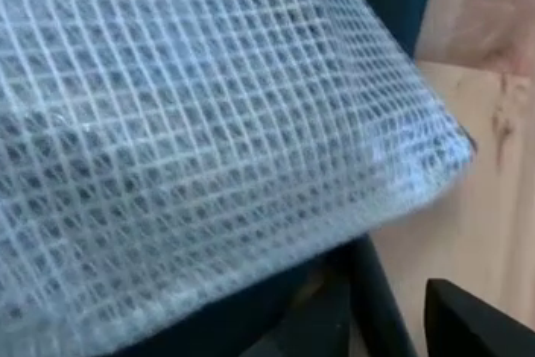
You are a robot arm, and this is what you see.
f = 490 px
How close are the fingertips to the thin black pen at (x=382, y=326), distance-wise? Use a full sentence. The Euclidean distance from the gripper fingertips to the thin black pen at (x=382, y=326) is 0.006 m.
